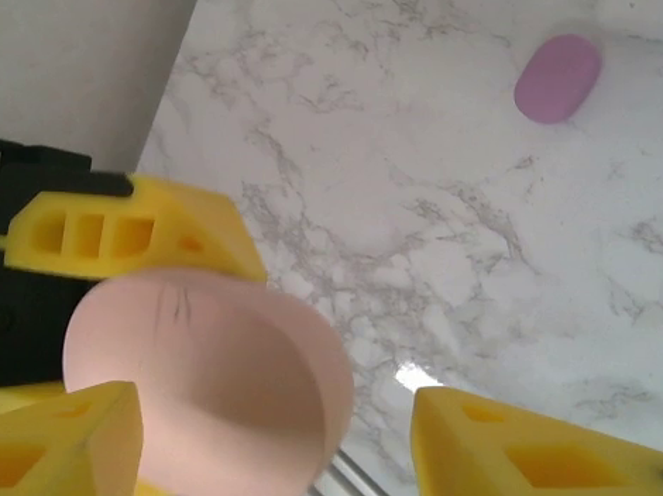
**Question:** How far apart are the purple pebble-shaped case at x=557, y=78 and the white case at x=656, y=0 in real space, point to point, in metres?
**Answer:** approx. 0.068 m

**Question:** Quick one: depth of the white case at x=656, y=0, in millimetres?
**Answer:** approx. 334 mm

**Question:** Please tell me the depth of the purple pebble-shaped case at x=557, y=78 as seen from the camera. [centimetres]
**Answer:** approx. 36.2 cm

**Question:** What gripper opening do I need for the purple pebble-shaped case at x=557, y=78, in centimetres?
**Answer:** approx. 4.3 cm

